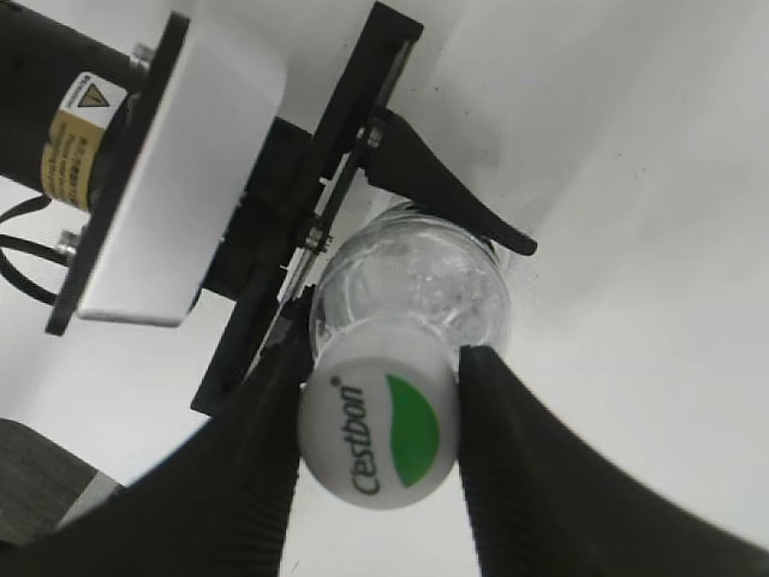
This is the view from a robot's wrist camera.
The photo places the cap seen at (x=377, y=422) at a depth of 4.0 in.
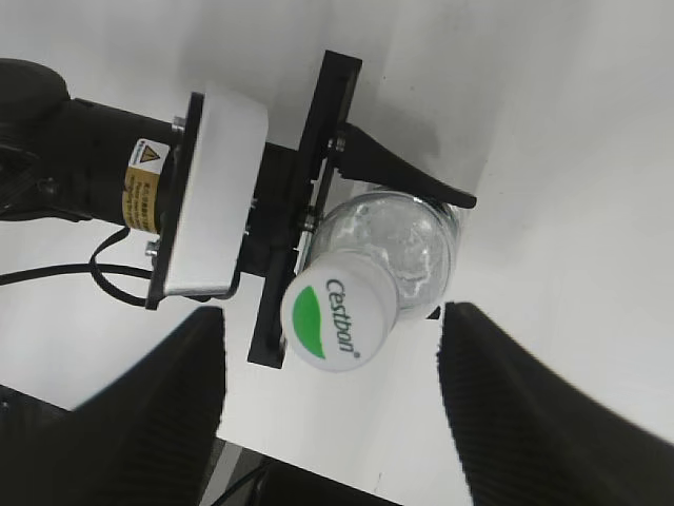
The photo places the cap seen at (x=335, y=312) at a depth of 5.6 in.
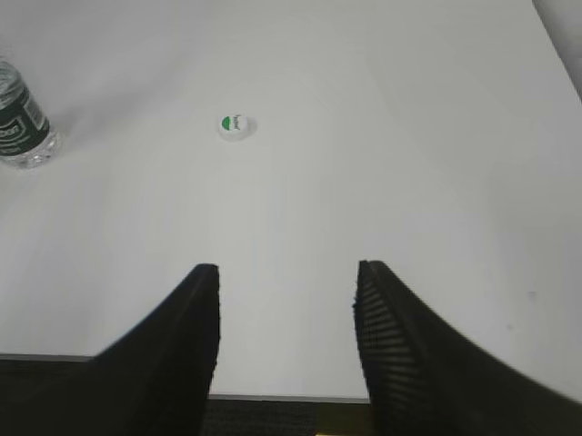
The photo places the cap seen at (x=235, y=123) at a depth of 18.2 in.
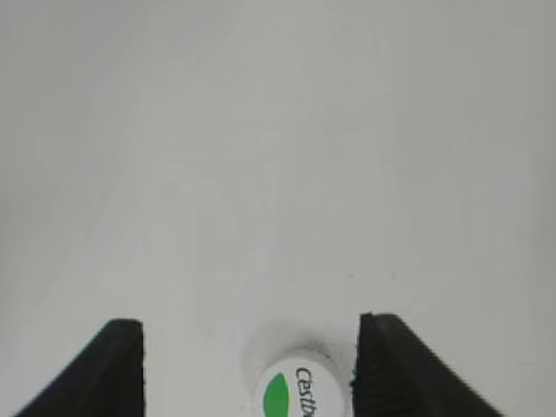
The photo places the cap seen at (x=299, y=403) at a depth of 8.7 in.
